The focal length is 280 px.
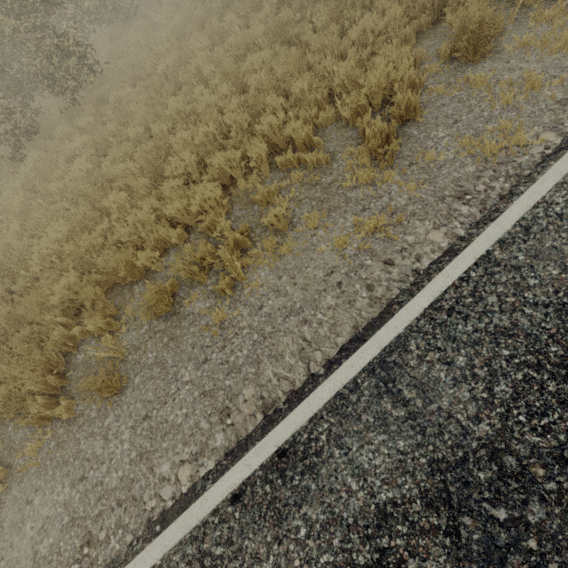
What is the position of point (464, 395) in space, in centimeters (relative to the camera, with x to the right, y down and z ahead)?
(156, 96, 246)

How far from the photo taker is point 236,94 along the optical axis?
6930mm

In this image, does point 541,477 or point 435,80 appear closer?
point 541,477

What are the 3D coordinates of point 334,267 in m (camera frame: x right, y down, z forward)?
(0.66, -0.22, 3.74)

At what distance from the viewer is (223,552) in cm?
250

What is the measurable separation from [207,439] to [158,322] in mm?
1898

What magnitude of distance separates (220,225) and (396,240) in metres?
2.51

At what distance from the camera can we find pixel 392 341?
2.90 m

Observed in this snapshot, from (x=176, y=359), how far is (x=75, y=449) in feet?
5.52

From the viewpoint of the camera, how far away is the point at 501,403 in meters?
2.34

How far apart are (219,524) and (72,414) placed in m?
2.71

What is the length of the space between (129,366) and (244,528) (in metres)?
2.61

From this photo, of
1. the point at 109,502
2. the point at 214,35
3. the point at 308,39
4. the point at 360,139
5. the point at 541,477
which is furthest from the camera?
the point at 214,35

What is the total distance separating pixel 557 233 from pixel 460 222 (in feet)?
2.89

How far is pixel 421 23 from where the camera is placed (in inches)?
231

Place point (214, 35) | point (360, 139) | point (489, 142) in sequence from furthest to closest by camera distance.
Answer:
point (214, 35) → point (360, 139) → point (489, 142)

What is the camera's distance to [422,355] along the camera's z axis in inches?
108

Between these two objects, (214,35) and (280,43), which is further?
(214,35)

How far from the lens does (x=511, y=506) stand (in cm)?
204

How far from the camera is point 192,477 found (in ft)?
9.91

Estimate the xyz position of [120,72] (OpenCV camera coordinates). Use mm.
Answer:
(-5968, -7715, 10352)

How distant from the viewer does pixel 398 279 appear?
10.9 ft
